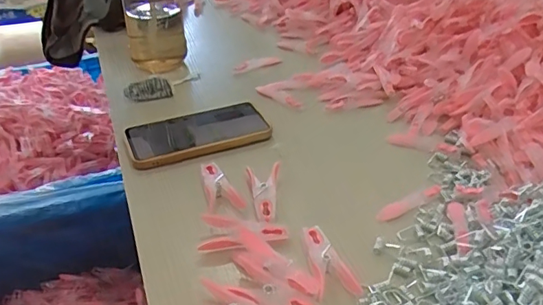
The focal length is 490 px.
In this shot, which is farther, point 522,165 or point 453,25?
point 453,25

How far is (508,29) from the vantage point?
626 millimetres

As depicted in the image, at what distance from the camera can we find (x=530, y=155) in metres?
0.49

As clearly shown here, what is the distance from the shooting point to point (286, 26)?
0.81 metres

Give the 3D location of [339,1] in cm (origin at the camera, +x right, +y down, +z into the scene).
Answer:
(11.2, -25.2, 81.7)

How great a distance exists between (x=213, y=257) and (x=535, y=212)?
0.26m

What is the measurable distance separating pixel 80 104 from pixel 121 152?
31.59 inches

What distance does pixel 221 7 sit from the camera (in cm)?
91.1

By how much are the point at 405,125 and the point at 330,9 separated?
32.3 centimetres

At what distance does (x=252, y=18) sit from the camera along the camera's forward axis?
0.85 meters

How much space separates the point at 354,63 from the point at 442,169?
233 mm

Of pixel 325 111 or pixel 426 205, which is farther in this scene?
pixel 325 111

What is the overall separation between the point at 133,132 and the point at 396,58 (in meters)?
0.36

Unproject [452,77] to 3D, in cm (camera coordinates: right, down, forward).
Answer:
(22.7, -9.4, 61.7)

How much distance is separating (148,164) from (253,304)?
8.31 inches

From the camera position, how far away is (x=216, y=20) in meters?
0.87

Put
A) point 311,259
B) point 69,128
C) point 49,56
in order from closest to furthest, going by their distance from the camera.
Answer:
point 311,259 < point 49,56 < point 69,128

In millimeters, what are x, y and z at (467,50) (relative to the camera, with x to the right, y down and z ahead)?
(258, -135, 649)

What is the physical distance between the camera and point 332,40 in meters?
0.76

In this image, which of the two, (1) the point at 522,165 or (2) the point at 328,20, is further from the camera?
(2) the point at 328,20

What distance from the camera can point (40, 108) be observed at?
116.5 centimetres

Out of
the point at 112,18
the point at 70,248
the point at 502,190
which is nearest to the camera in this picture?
the point at 502,190

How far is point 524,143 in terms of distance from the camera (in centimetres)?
49.4
